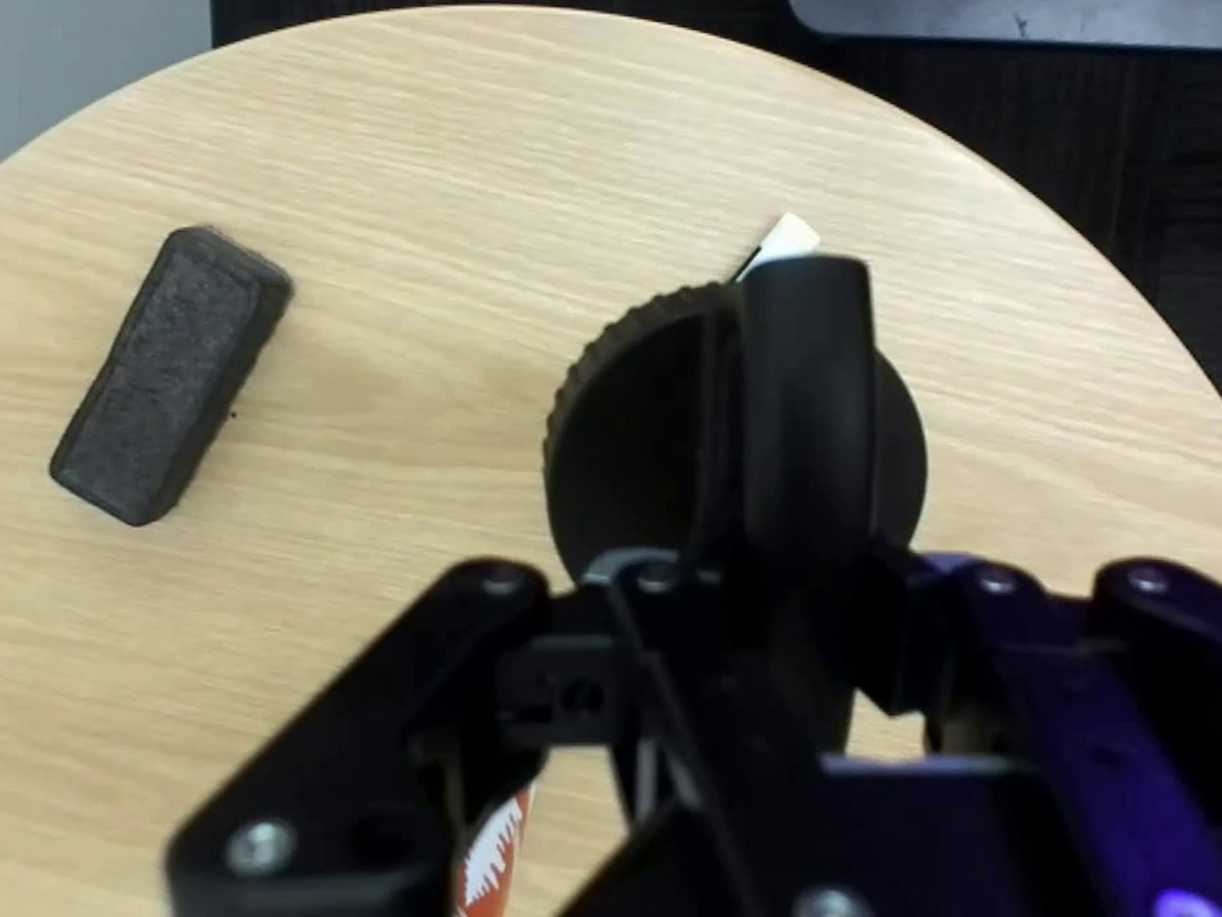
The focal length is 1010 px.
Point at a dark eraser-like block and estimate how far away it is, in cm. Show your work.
Position in the image: (170, 375)
Opposite edges: (100, 509), (241, 245)
Size in the image = sqrt((241 - 100)**2 + (509 - 245)**2) = 299 px
Real size ~ 12.9 cm
Distance = focal length * real size / size in the image = 1010 * 12.9 / 299 = 43.6 cm
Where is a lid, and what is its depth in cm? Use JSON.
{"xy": [629, 438], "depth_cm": 18.7}
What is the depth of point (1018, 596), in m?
0.123
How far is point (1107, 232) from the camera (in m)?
1.133
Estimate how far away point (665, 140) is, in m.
0.415
